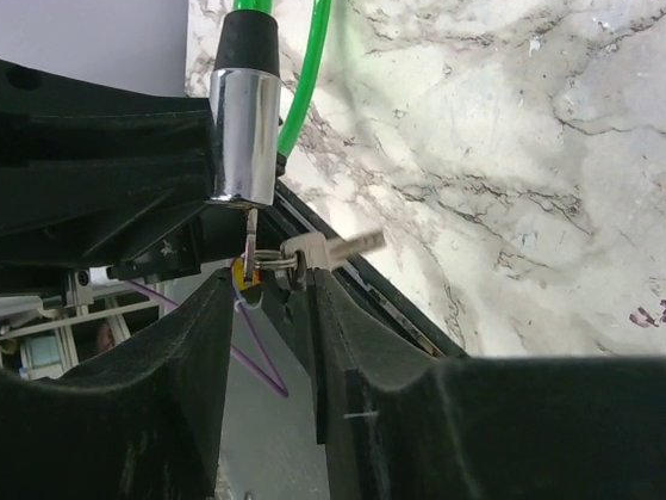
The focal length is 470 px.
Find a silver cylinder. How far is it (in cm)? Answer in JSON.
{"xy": [243, 93], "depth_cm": 13.3}
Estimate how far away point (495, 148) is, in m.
0.248
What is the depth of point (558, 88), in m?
0.216
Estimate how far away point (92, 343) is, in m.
2.855
